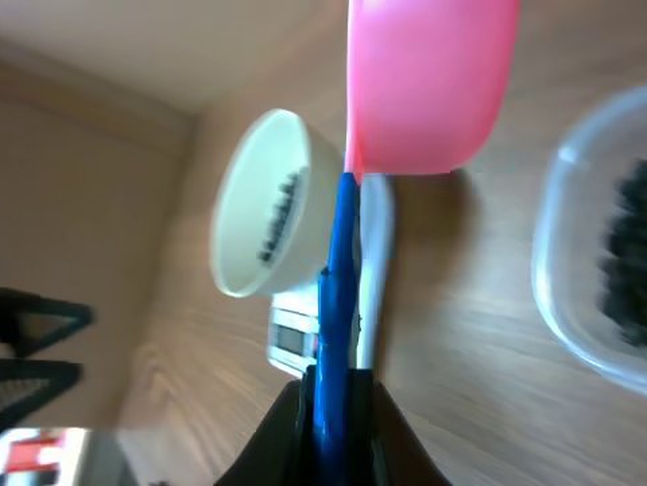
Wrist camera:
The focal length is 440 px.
Between point (638,235) and point (376,53), the lens is nearest to point (376,53).
The photo places point (157,259) at a depth of 106.7 cm.
The scene depth at point (293,81) is 63.5 cm.
